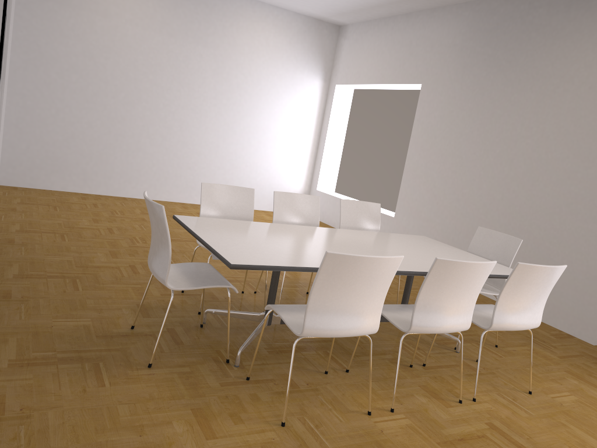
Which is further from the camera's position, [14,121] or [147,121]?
[147,121]

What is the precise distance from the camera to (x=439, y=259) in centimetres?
279

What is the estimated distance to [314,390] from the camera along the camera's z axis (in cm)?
302

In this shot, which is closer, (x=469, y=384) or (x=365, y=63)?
(x=469, y=384)

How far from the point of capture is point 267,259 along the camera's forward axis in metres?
2.93

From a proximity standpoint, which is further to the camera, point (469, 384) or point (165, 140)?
point (165, 140)

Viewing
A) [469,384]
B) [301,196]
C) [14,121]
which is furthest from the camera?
[14,121]

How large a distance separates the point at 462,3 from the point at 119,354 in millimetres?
6054

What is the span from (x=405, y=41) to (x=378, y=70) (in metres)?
0.68

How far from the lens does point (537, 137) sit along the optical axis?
18.4 feet

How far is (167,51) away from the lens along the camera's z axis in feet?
26.5

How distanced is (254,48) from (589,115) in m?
5.41

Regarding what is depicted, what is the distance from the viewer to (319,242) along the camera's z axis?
144 inches

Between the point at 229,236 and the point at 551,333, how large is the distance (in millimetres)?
3492

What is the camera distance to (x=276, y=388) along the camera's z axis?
2.97 m

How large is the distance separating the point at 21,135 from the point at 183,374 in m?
5.91

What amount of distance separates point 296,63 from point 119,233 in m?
4.77

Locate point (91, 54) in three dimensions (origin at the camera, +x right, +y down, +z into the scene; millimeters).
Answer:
(-3035, -2328, 7591)

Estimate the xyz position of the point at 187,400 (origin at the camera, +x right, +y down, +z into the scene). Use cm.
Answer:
(-58, 97, 268)

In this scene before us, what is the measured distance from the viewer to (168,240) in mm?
2874

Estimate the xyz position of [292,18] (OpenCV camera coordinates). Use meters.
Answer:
(-0.10, -3.35, 8.90)

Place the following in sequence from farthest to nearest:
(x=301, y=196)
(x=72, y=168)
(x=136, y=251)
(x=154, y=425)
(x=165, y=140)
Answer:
(x=165, y=140)
(x=72, y=168)
(x=136, y=251)
(x=301, y=196)
(x=154, y=425)

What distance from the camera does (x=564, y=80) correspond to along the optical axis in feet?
17.6
